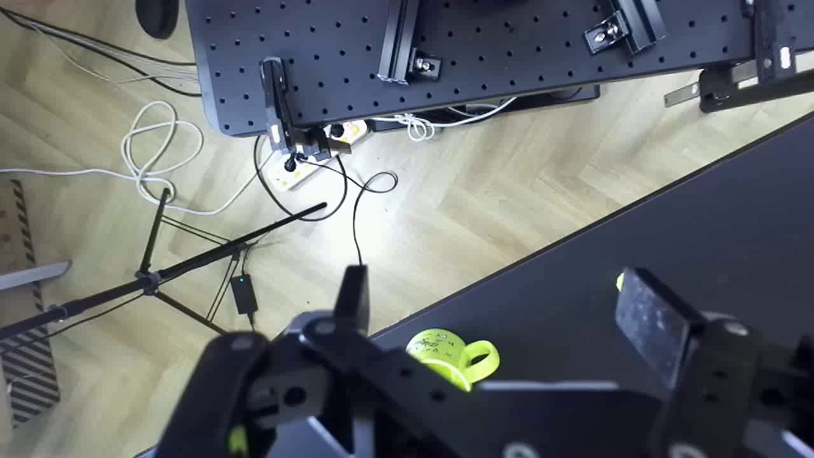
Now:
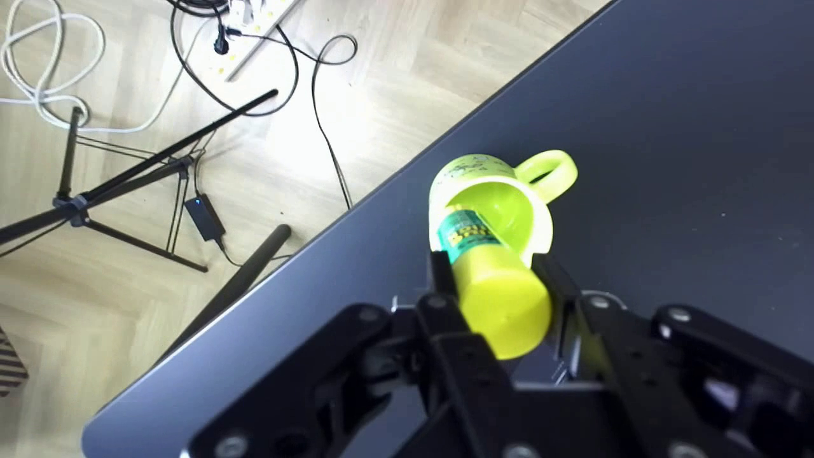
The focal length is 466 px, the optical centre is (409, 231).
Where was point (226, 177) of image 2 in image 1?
[269, 264]
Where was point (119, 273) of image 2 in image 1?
[161, 327]
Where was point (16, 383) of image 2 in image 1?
[49, 405]
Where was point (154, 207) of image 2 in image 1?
[205, 277]
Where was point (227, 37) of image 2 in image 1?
[297, 159]
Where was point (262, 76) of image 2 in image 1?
[317, 191]
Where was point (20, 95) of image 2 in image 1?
[127, 172]
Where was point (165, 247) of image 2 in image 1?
[206, 315]
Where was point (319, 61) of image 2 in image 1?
[364, 188]
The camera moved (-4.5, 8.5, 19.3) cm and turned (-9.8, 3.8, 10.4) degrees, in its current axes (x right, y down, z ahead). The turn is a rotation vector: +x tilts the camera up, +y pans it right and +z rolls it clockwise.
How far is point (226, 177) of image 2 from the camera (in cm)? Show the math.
Same point in image 1: (269, 264)
Lens distortion: small
With the camera's turn undone = (269, 264) rotated by (9.8, -3.8, -10.4) degrees = (236, 213)
Disparity in y = 213 - 177 = 36 px
Pixels from centre = 213 - 231 = -18 px
Depth = (focal length * move down - pixels from centre * move ahead) / disparity = (466 * 8.5 - (-18) * 19.3) / 36 = (3961 - (-347.4)) / 36 = 4308.4 / 36 = 119.7 cm
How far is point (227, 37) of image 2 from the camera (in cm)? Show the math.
Same point in image 1: (297, 159)
Lens distortion: small
With the camera's turn undone = (297, 159) rotated by (9.8, -3.8, -10.4) degrees = (239, 99)
Disparity in y = 99 - 37 = 62 px
Pixels from centre = 99 - 231 = -132 px
Depth = (focal length * move down - pixels from centre * move ahead) / disparity = (466 * 8.5 - (-132) * 19.3) / 62 = (3961 - (-2547.6)) / 62 = 6508.6 / 62 = 105.0 cm
